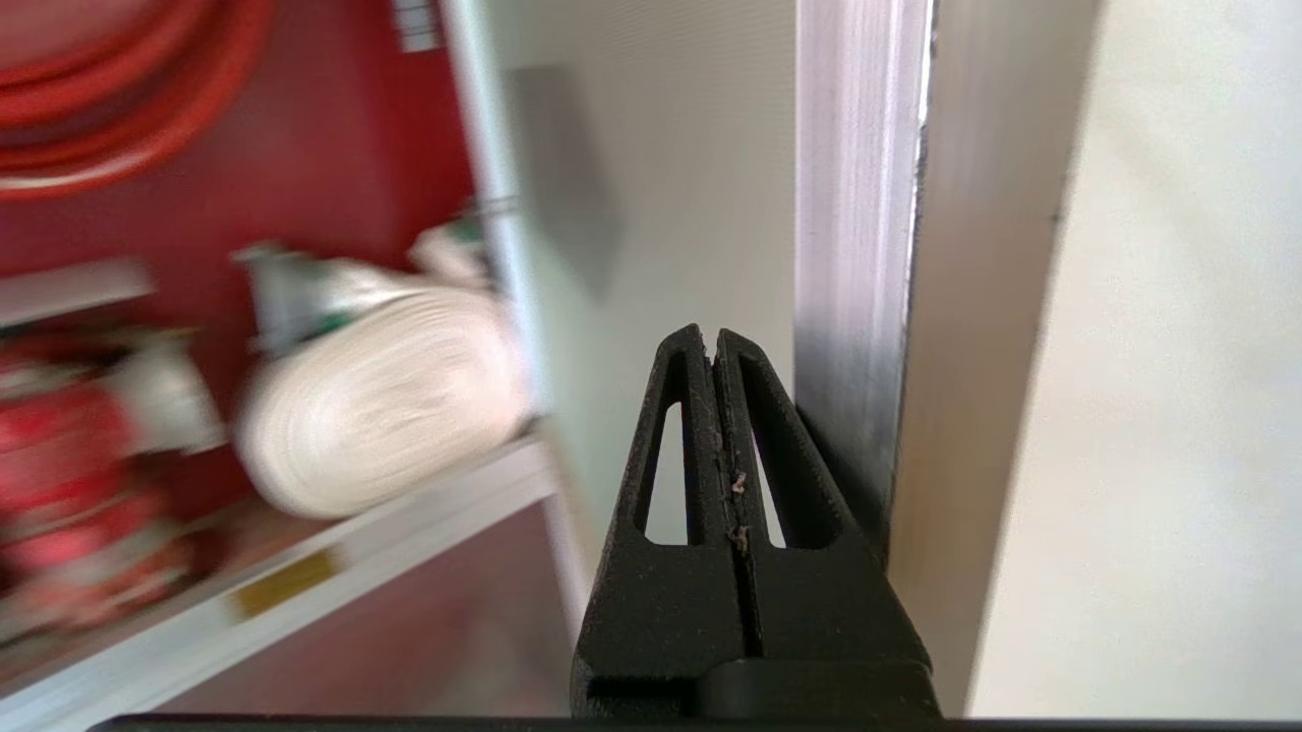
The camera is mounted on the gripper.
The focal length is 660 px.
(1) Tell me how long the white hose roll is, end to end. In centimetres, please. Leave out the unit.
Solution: 27.4
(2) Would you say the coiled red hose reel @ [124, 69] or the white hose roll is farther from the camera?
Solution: white hose roll
